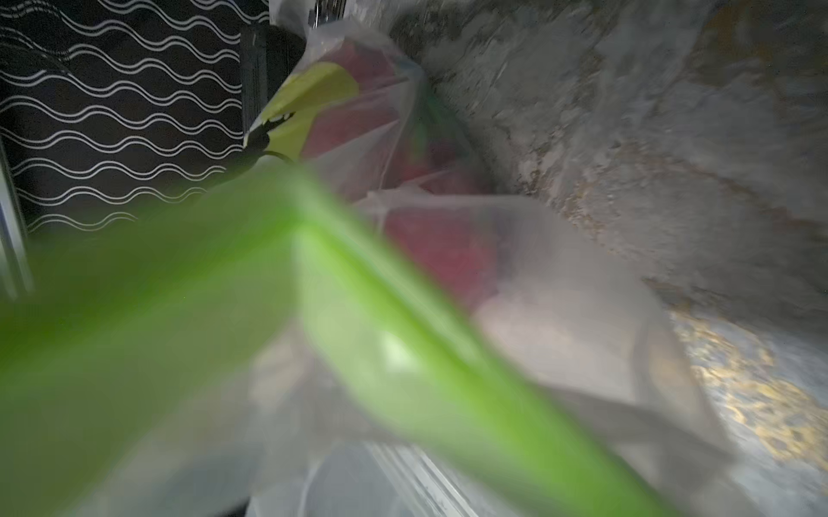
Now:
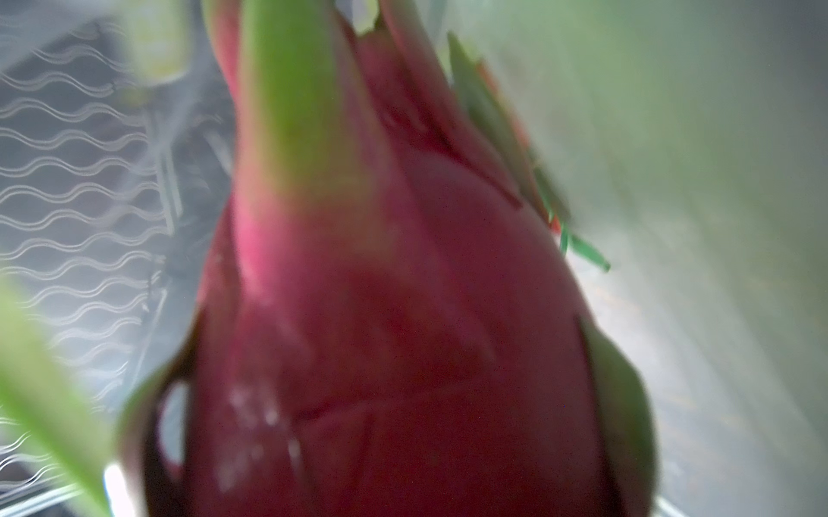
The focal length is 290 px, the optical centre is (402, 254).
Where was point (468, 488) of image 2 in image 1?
moved
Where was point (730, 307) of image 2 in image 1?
[656, 396]
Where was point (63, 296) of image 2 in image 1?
out of view
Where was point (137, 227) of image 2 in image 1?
out of view
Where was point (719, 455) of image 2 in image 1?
out of view
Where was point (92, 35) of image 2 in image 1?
out of view
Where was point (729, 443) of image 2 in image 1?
out of view
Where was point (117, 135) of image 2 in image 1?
out of view
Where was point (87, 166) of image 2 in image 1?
out of view
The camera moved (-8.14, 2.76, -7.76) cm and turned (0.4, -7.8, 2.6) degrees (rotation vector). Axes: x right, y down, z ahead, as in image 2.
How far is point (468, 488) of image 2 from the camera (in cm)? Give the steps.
Same point in image 1: it moved, so can't triangulate
Depth: about 5.3 cm
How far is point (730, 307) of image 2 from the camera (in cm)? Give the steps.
Same point in image 1: (656, 396)
Lens distortion: small, but non-square pixels can throw off triangulation
Depth: about 20.8 cm
